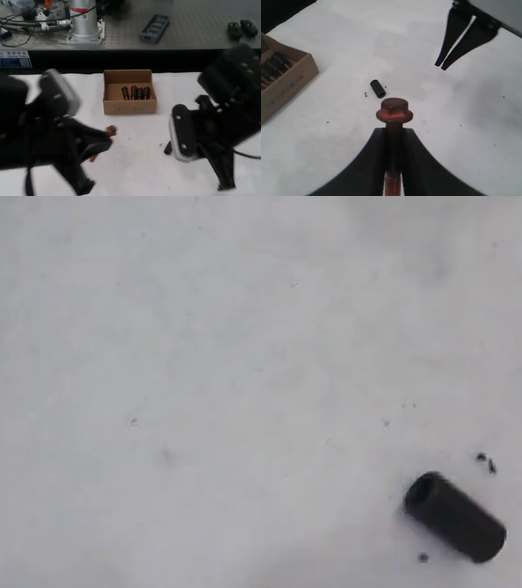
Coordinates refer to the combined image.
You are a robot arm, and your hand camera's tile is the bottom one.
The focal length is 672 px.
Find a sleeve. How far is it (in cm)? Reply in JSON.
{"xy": [457, 516], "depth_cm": 25.0}
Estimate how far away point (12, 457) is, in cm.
21.6
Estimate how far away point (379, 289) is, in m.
0.248
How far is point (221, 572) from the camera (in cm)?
23.6
